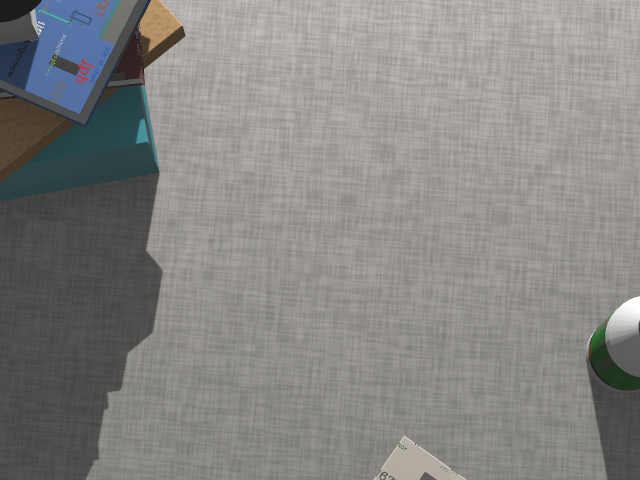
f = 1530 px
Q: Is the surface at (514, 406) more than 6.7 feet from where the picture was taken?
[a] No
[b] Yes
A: [a] No
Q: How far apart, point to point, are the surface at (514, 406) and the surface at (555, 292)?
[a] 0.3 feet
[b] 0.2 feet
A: [a] 0.3 feet
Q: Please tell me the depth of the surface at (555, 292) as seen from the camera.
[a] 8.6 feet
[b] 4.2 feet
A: [b] 4.2 feet
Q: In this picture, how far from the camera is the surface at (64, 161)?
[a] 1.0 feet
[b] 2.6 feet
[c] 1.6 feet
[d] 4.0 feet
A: [d] 4.0 feet
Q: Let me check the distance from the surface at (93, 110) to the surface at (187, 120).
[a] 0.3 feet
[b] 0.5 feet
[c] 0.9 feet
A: [b] 0.5 feet
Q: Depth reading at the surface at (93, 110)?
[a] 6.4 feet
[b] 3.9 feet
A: [b] 3.9 feet
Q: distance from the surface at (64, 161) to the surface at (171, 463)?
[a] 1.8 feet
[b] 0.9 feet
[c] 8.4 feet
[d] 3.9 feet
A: [b] 0.9 feet
